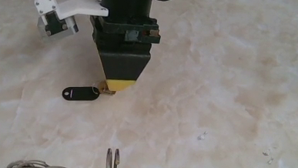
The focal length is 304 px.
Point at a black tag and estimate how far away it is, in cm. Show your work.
Location: (81, 93)
Endpoints: (62, 93), (99, 93)
Size in pixels = 99 − 62 = 37 px
True size ≈ 5.0 cm
Distance from the camera = focal length × true size ÷ size in pixels = 304 × 5.0 ÷ 37 = 41.1 cm
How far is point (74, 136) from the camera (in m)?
0.357
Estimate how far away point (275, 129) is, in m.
0.360
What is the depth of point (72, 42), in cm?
46.2
